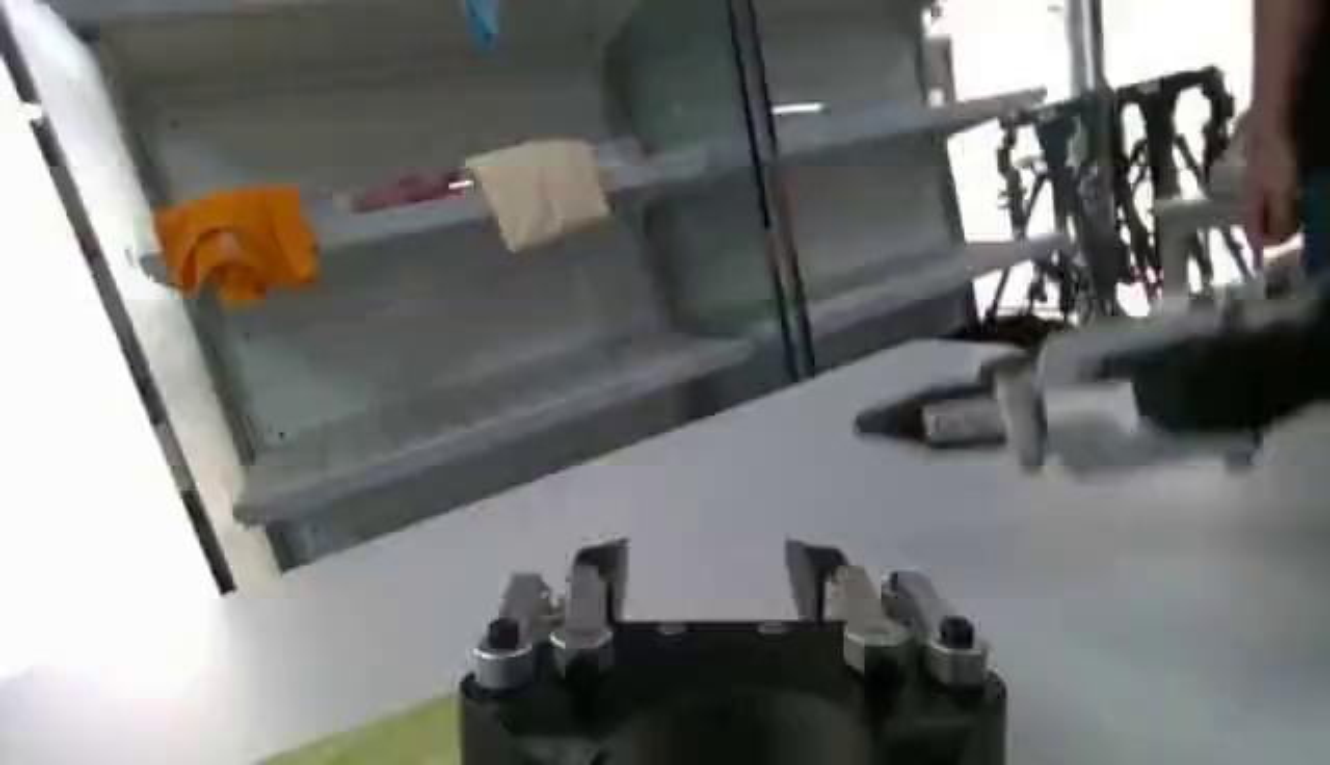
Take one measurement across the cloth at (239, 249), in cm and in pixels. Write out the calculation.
True size ~ 14.8 cm
Edge pixels: (224, 194), (254, 300)
Size in pixels = sqrt((254 - 224)**2 + (300 - 194)**2) = 110 px
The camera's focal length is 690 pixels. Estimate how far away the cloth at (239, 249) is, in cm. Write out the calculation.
Depth = focal length * true size / size in pixels = 690 * 14.8 / 110 = 92.8 cm
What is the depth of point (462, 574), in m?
0.460
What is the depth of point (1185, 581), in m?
0.296
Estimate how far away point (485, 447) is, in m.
1.118
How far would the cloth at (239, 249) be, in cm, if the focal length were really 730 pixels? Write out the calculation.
Depth = focal length * true size / size in pixels = 730 * 14.8 / 110 = 98.2 cm
